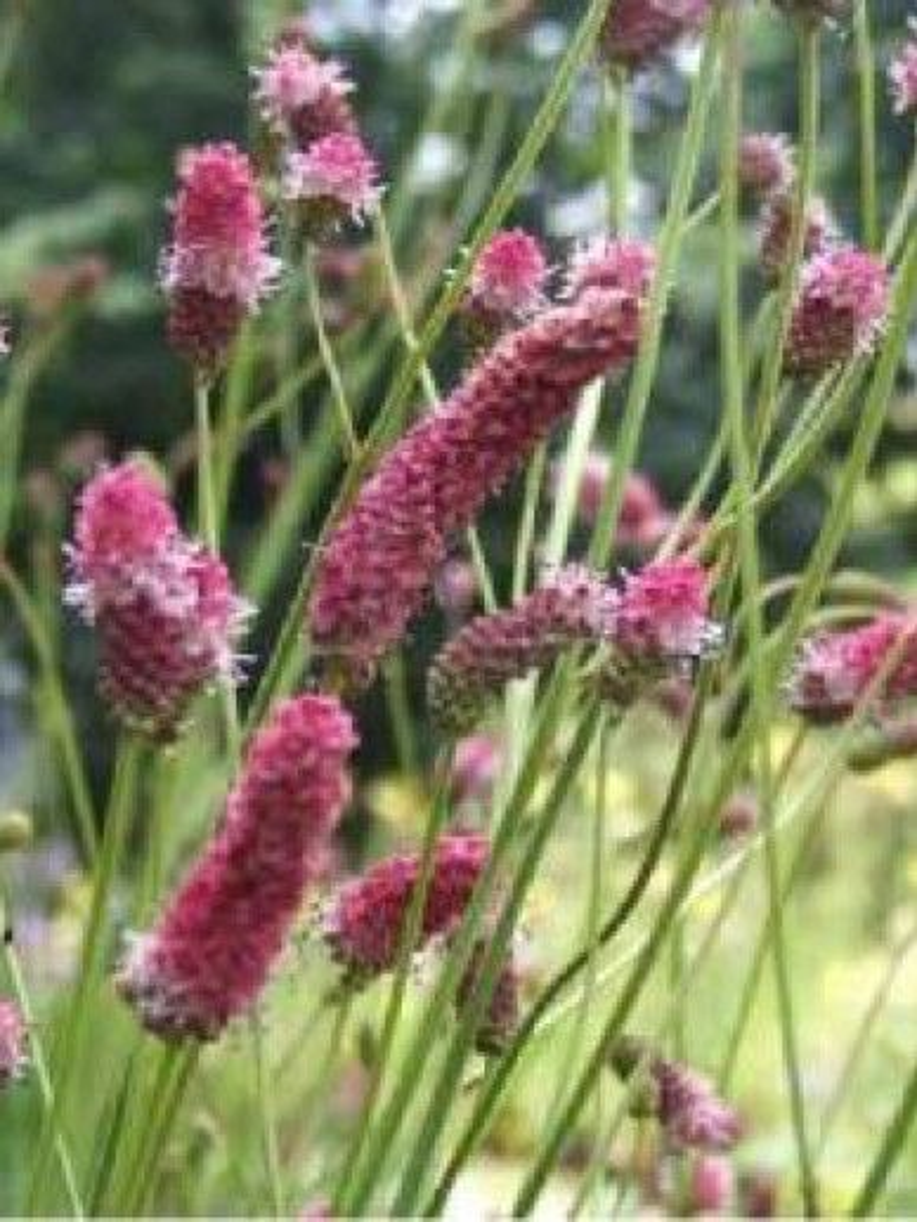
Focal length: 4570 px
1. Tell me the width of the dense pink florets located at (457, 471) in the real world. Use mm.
11
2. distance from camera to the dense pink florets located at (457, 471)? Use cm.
50.4
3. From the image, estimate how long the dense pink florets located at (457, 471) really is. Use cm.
5.0
